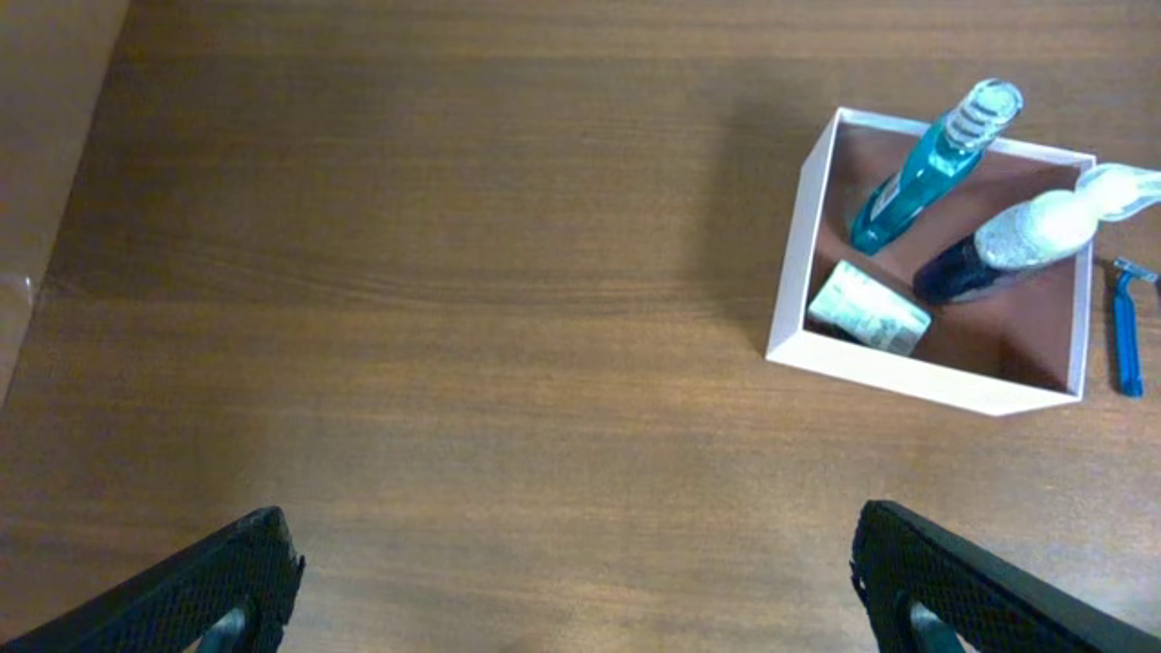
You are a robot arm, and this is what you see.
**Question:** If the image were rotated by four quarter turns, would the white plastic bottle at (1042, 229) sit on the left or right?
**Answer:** right

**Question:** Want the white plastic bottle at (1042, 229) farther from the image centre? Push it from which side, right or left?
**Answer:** left

